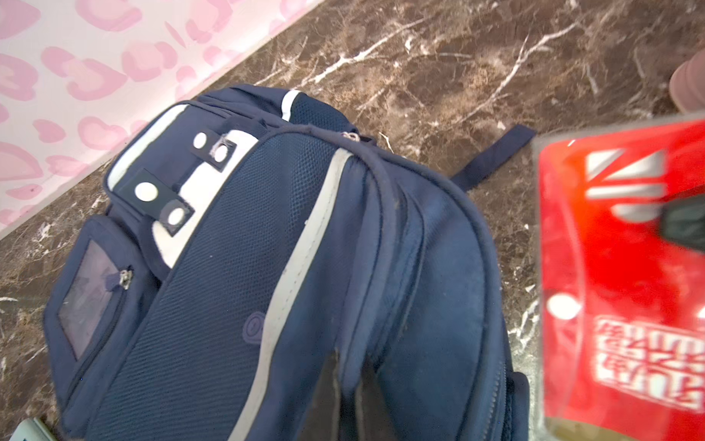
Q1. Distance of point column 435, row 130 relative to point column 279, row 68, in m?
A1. 0.261m

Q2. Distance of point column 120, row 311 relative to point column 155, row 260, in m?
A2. 0.049m

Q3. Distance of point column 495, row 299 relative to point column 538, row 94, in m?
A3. 0.339m

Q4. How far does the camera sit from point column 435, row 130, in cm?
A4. 32.9cm

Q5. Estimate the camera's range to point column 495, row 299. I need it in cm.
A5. 9.0cm

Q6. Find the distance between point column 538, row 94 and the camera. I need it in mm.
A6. 321mm

